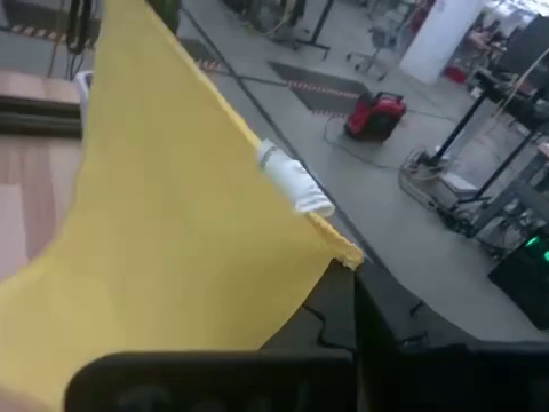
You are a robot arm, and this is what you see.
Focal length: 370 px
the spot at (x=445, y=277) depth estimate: 219.0 cm.
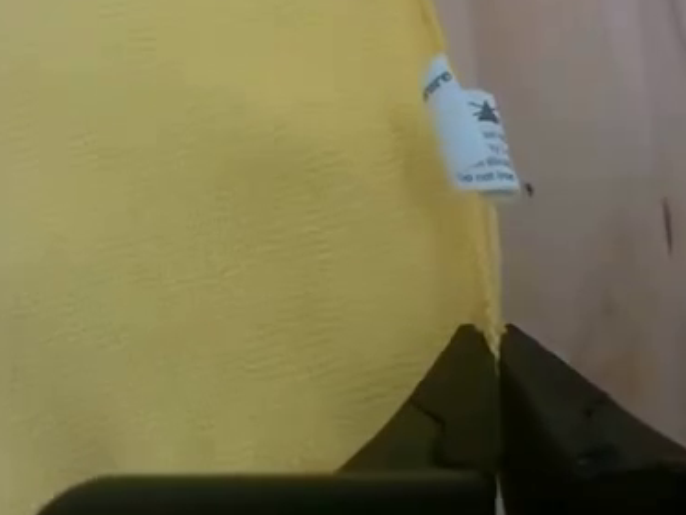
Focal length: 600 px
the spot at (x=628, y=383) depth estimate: 14.1 cm.
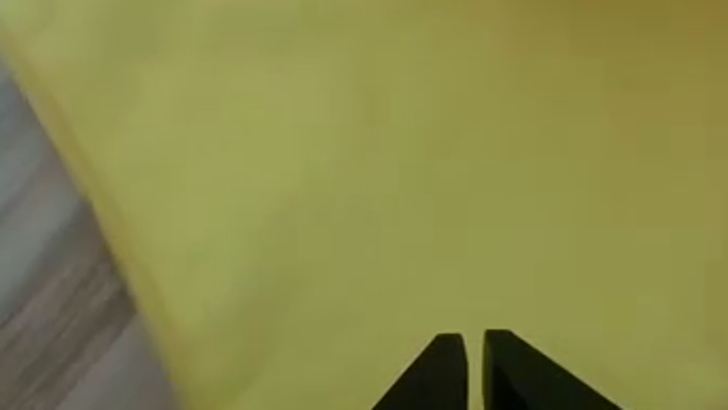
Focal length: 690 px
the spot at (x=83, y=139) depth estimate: 18.4 cm.
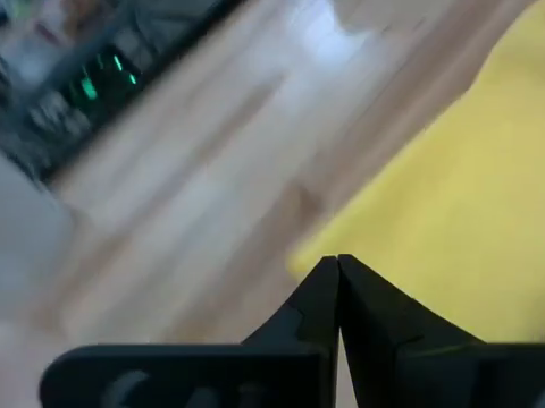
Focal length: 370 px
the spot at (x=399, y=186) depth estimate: 17.3 cm.
